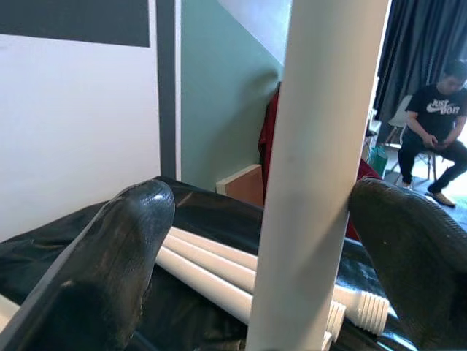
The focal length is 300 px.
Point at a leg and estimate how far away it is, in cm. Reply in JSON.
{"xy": [313, 176], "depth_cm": 9.2}
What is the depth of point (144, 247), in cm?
7.4
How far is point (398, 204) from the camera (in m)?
0.074
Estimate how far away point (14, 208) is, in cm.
56.1
